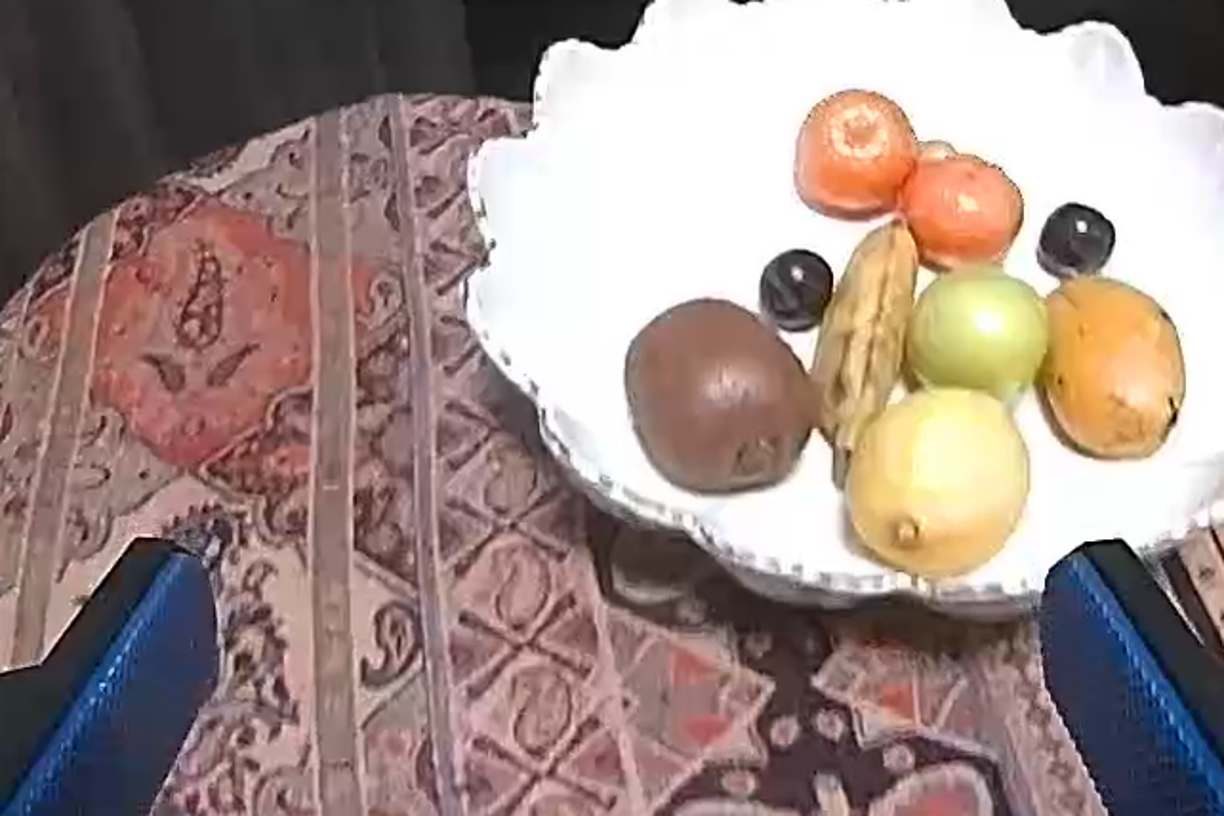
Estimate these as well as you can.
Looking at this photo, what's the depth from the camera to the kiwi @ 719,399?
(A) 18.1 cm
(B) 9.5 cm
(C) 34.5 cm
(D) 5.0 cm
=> C
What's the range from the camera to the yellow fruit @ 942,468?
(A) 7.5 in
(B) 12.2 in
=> B
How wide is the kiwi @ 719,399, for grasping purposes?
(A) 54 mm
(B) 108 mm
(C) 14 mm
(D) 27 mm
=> A
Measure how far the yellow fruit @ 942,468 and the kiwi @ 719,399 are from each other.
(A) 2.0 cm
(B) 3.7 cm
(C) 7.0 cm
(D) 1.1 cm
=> C
